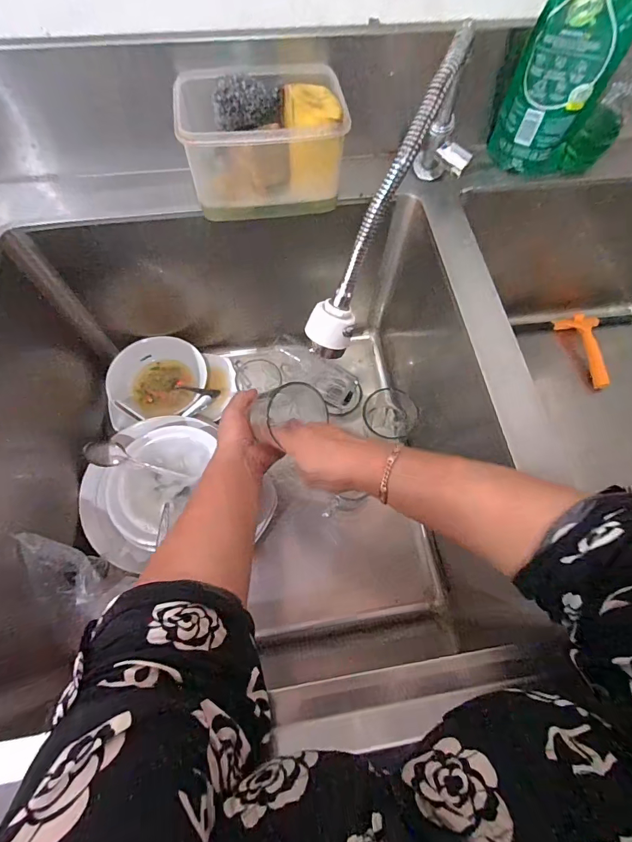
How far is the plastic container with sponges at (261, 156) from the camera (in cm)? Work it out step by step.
Edges: (173, 126), (350, 126)
Actual span ≈ 19.7 cm
Span in the image = 350 - 173 = 177 px
Focal length ≈ 400 px
Depth = focal length · actual span / span in the image = 400 · 19.7 / 177 = 44.5 cm
